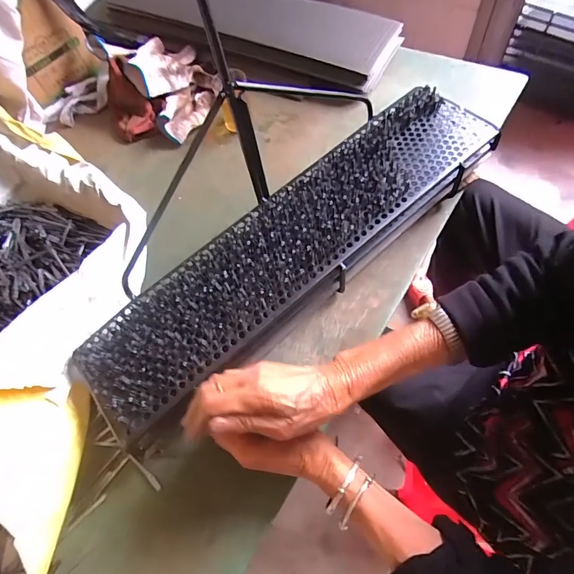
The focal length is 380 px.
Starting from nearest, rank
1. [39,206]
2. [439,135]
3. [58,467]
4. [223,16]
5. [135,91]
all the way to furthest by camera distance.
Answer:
1. [58,467]
2. [439,135]
3. [39,206]
4. [135,91]
5. [223,16]

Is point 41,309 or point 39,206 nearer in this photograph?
point 41,309

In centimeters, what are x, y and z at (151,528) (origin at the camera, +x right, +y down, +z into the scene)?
(-14.9, 26.6, 41.6)

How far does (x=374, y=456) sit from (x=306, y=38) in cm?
104.8

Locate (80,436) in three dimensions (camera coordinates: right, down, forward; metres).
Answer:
(-0.237, 0.171, 0.435)

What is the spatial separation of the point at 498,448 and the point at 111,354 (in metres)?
0.421

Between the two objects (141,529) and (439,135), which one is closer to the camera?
(141,529)

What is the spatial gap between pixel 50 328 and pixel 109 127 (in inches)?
17.86

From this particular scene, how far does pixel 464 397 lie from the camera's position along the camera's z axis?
46.0 centimetres

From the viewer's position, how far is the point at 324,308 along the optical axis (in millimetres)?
506

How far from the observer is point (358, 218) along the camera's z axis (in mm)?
467

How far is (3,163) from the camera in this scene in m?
0.617

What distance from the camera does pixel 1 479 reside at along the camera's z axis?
346mm

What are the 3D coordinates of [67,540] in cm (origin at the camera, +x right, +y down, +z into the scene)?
(-23.6, 27.3, 40.6)

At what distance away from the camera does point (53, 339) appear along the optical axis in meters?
0.449

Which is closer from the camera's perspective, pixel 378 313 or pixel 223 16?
pixel 378 313

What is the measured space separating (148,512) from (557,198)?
4.860 feet

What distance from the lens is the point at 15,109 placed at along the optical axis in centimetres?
72.8

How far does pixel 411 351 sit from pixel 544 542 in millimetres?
205

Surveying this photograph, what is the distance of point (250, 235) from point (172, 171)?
0.920ft

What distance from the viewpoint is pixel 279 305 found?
0.435 m

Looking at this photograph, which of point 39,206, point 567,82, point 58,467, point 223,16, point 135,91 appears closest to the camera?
point 58,467

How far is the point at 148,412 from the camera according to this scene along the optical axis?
398 mm
